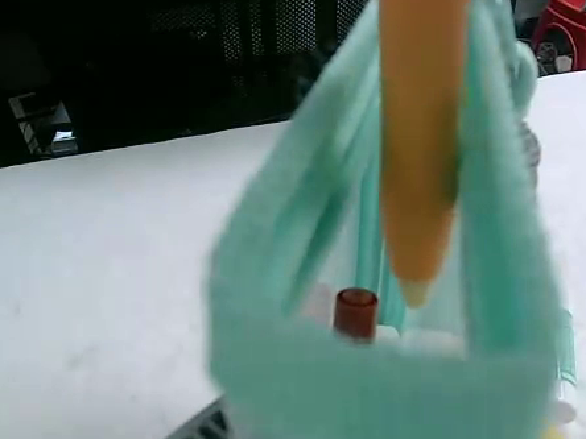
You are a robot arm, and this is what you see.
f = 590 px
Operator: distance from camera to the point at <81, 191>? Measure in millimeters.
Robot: I'd estimate 446 mm.
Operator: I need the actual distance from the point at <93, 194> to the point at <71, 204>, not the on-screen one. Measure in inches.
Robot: Straight line: 0.6 in.
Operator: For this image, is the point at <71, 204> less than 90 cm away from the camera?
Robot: Yep
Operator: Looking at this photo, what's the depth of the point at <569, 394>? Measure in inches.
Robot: Depth: 10.8 in.
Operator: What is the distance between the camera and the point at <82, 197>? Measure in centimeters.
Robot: It's roughly 44.1 cm from the lens.
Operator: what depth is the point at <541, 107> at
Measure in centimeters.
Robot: That's 50.8 cm.
